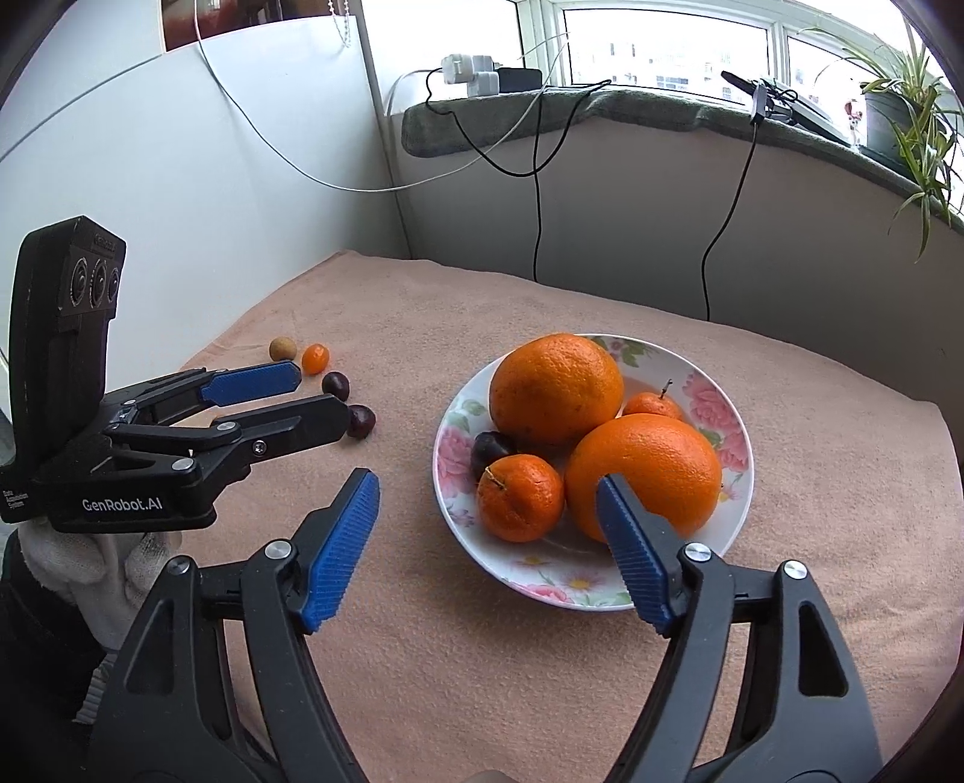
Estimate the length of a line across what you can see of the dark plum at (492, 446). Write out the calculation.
Real size ≈ 2.3 cm
Edge pixels: (471, 462), (507, 437)
Size in the image = √((507 - 471)² + (462 - 437)²) = 44 px
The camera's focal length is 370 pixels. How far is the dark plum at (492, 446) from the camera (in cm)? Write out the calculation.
Distance = focal length · real size / size in the image = 370 · 2.3 / 44 = 19.3 cm
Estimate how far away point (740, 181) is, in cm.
26.4
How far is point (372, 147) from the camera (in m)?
0.49
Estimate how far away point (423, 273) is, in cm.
41.5
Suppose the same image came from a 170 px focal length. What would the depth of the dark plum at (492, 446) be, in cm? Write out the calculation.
Distance = focal length · real size / size in the image = 170 · 2.3 / 44 = 8.9 cm
